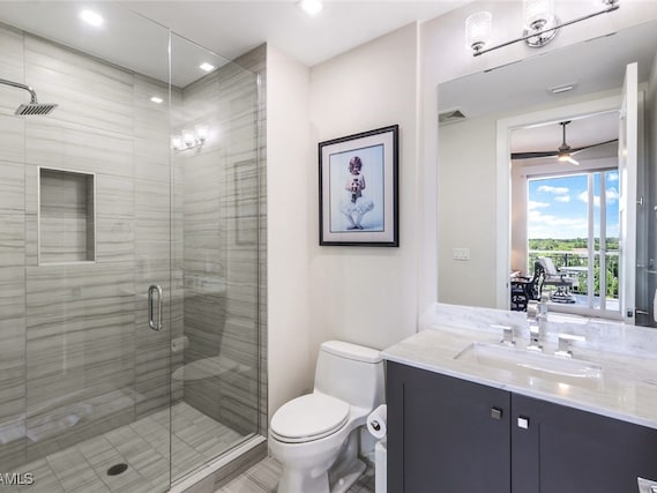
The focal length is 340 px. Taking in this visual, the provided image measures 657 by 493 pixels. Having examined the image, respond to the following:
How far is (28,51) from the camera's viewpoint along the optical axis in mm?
1842

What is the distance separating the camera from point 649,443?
1.00 m

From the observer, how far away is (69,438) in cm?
201

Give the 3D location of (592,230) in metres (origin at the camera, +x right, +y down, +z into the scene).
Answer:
(1.20, -0.07, 1.55)

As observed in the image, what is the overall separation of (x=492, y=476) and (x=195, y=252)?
2008mm

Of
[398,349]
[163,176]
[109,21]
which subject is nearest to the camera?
[398,349]

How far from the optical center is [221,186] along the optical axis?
2324mm

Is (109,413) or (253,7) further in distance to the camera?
(109,413)

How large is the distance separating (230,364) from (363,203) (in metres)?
1.41

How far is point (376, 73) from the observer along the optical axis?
208 cm

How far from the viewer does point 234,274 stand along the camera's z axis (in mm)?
2314

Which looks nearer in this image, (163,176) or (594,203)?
(594,203)

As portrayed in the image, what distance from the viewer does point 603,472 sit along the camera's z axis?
1053mm

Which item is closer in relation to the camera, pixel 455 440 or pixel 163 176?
pixel 455 440

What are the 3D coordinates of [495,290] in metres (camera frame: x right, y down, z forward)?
(0.88, 0.23, 1.79)

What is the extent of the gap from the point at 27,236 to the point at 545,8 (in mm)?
2881

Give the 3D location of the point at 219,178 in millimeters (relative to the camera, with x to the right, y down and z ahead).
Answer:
(-754, -472, 2328)

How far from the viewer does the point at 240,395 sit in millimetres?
2270

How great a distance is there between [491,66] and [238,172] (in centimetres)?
160

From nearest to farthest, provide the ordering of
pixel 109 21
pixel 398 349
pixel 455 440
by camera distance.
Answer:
pixel 455 440
pixel 398 349
pixel 109 21

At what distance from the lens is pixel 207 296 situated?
7.63ft

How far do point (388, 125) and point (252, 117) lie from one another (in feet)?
2.96

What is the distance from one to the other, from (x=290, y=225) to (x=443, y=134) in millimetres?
1110
